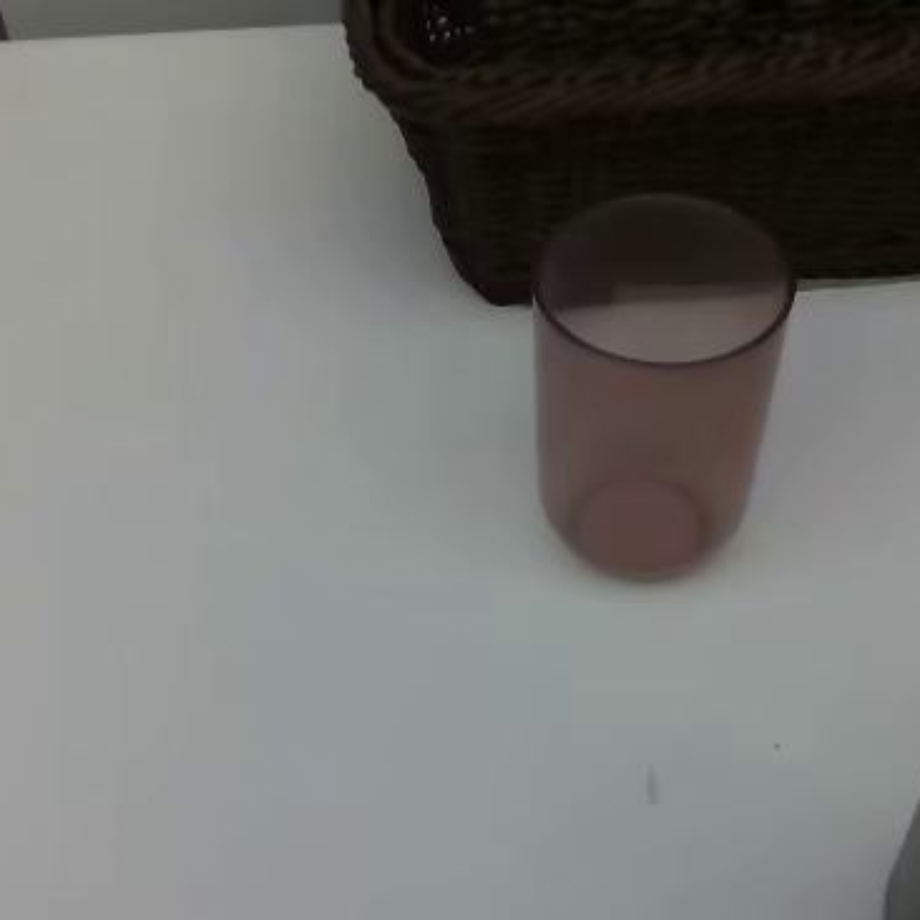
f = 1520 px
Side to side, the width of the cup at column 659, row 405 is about 61 millimeters.
